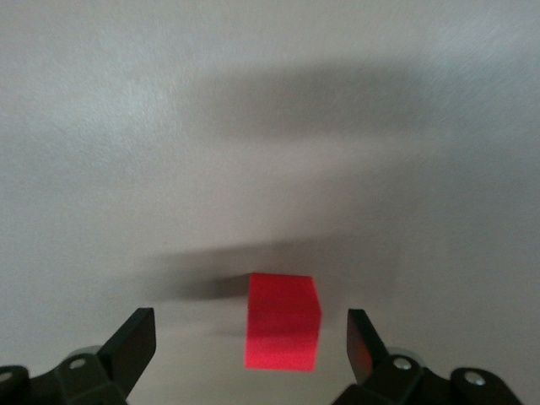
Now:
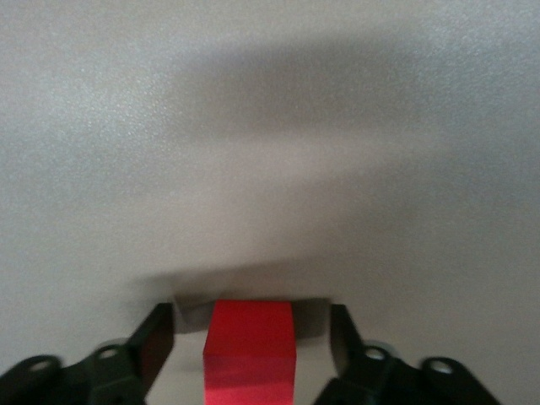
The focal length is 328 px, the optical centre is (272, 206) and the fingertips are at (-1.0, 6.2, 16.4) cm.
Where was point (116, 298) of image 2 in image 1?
[140, 273]
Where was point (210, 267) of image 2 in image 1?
[235, 245]
